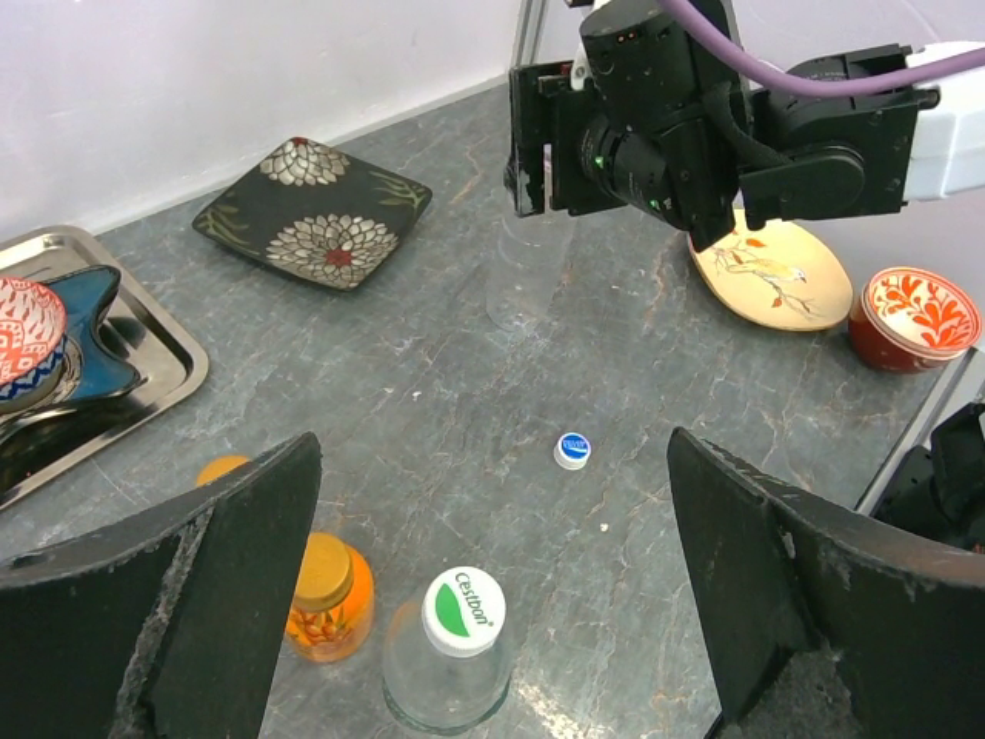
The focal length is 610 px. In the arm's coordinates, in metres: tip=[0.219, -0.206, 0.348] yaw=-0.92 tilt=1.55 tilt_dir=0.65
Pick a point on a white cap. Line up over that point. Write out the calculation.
White cap: pixel (464, 608)
Where the gripper would land: (457, 592)
Gap right in the picture: about 0.003 m
Gap up in the picture: about -0.006 m
Picture right, in the arm's axes = (cos(yaw), sin(yaw)) = (cos(-0.92), sin(-0.92)) = (0.606, -0.796)
Picture up, in the arm's axes = (-sin(yaw), cos(yaw)) = (0.796, 0.606)
Move = gap right * picture right + gap up * picture up = 0.003 * (0.606, -0.796) + (-0.006) * (0.796, 0.606) = (-0.003, -0.006) m
Target = tip + move = (0.219, -0.206) + (-0.003, -0.006) = (0.216, -0.212) m
Distance to move = sqrt((-0.003)^2 + (-0.006)^2) = 0.007 m
Lined up before moving (within 0.02 m)? 0.007 < 0.02, so yes
